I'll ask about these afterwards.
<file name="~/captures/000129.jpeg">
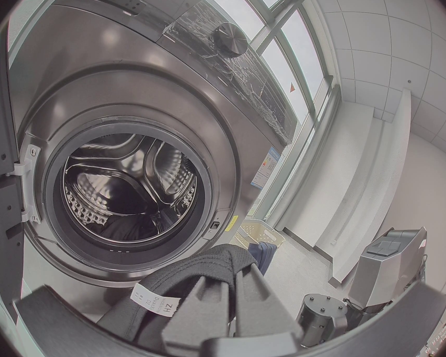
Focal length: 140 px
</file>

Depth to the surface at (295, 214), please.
~2.08 m
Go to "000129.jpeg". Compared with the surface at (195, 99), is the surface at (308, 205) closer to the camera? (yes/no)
No
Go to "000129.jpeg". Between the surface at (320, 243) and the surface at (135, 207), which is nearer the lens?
The surface at (135, 207)
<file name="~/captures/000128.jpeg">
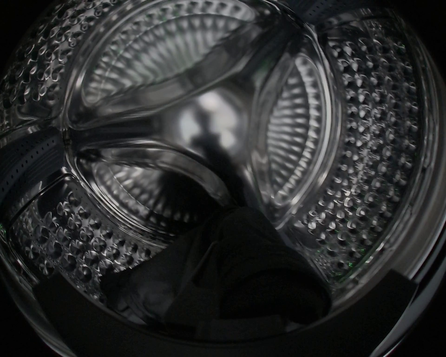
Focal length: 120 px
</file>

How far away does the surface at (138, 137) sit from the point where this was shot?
~0.12 m
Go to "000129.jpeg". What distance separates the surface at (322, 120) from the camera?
~1.83 m
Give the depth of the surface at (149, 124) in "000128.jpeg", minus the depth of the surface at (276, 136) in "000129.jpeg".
-0.19 m
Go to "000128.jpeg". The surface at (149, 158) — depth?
~0.14 m
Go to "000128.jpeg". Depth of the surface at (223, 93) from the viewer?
~0.12 m
